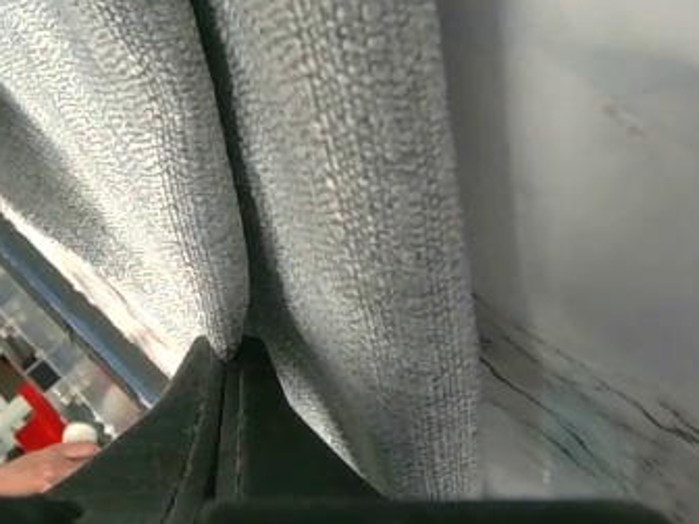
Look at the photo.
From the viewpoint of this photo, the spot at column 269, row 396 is 4.4 inches away.
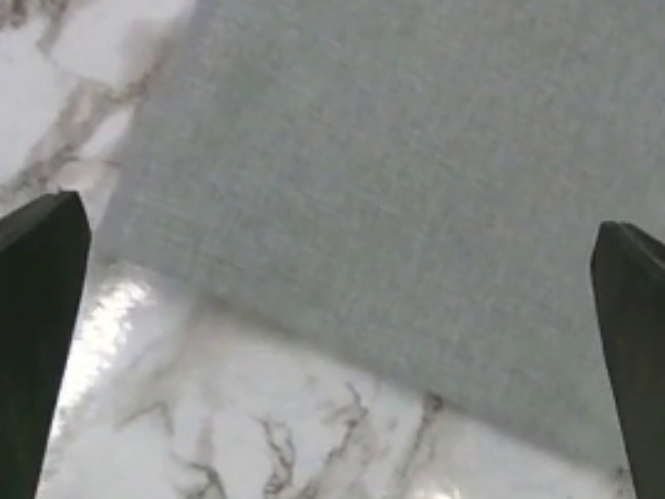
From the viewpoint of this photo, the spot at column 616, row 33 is 14.4 inches away.
